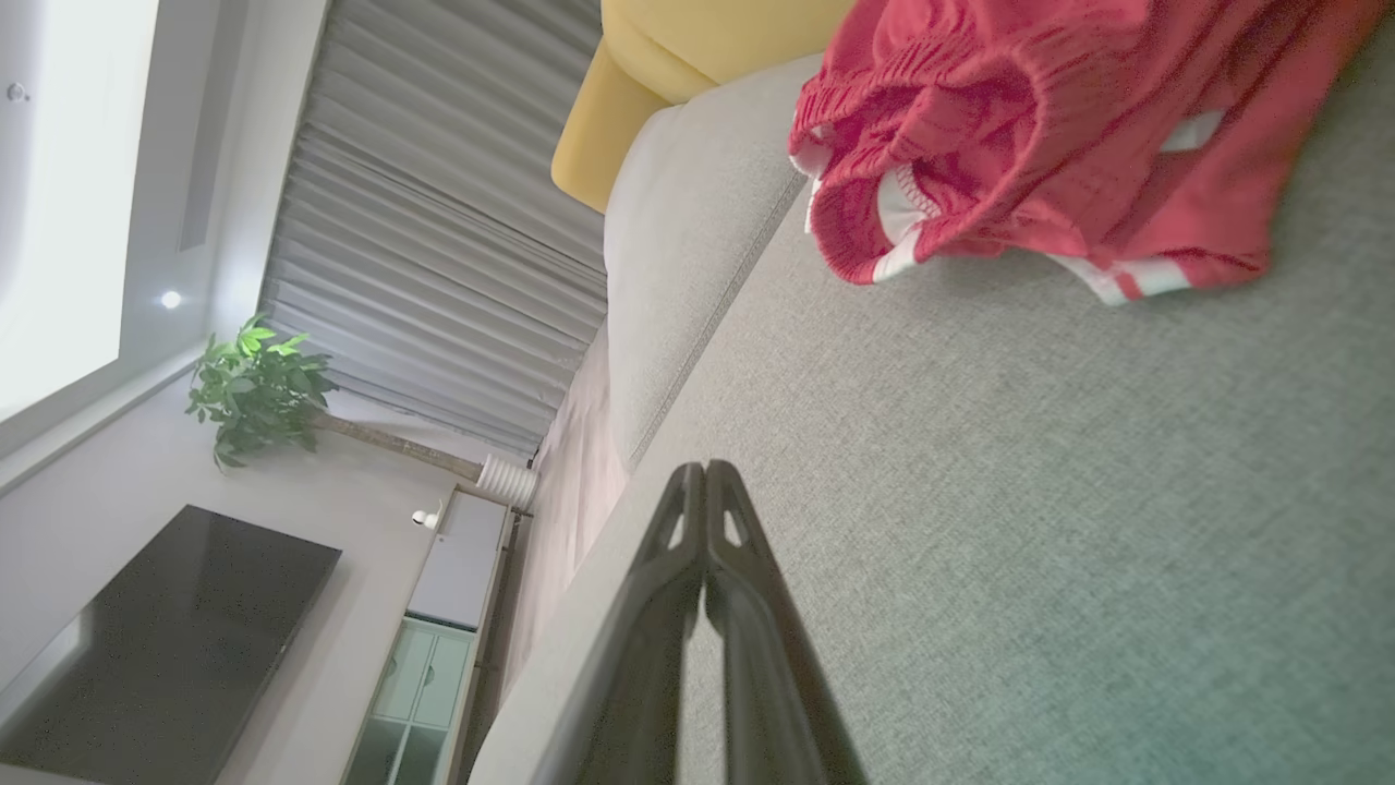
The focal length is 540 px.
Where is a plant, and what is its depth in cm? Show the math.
Location: (256, 393)
Edge pixels: (244, 324), (270, 447)
Size in the image = √((270 − 244)² + (447 − 324)²) = 126 px
Physical size ≈ 72.9 cm
Depth = focal length × physical size ÷ size in the image = 540 × 72.9 ÷ 126 = 312.4 cm
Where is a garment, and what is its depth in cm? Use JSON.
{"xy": [1046, 142], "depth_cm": 12.1}
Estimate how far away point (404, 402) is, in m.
4.014
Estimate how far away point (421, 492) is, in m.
3.445
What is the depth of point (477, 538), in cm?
291.2
